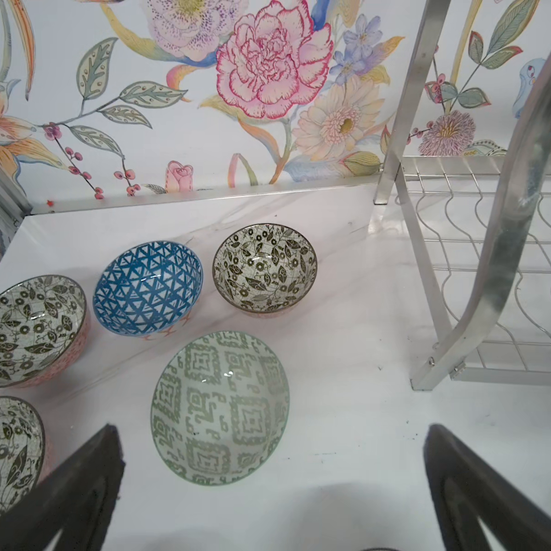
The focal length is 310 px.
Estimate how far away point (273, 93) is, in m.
0.442
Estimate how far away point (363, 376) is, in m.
0.326
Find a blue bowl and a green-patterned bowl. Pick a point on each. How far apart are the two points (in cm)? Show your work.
Blue bowl: at (148, 288), depth ~ 38.0 cm
Green-patterned bowl: at (222, 407), depth ~ 30.4 cm
Gap in the image plane ~ 14.7 cm
Depth gap = 38.0 - 30.4 = 7.6 cm
Total distance = sqrt(gap in the image plane**2 + depth gap**2) = sqrt(14.7**2 + 7.6**2) = 16.5 cm
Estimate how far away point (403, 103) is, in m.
0.357
